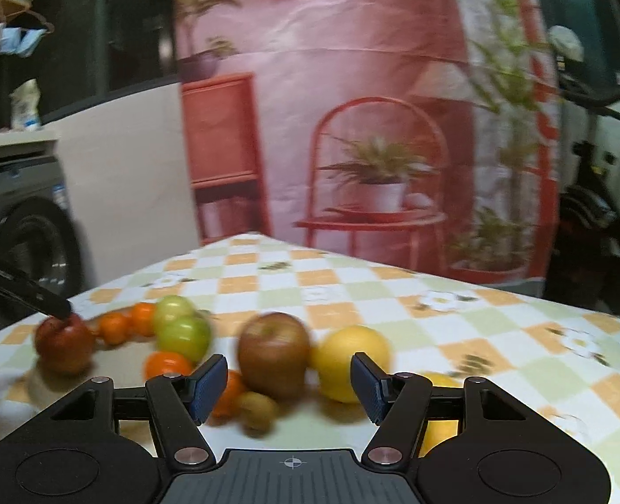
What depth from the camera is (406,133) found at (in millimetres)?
869

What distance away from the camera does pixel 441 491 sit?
0.131ft

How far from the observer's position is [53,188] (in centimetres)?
98.7

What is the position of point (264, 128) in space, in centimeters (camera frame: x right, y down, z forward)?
(-11.7, -33.3, 83.2)

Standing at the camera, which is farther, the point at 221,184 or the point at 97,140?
the point at 97,140

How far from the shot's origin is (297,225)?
3.047 feet

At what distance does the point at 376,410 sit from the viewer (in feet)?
0.322

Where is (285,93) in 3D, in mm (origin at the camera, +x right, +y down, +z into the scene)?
(-60, -425, 808)

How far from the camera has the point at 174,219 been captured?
3.858 feet

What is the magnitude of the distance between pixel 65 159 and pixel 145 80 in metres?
0.466

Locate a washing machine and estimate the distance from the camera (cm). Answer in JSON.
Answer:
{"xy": [17, 234], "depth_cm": 78.6}

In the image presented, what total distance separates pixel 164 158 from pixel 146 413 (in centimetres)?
120.5

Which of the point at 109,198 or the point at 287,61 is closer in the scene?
the point at 287,61

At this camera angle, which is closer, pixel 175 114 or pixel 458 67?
pixel 458 67

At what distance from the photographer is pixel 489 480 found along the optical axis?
4.0cm

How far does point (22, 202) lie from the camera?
770 millimetres

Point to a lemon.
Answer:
(350, 362)

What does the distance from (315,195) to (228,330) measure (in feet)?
2.063

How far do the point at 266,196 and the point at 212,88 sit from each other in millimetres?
339
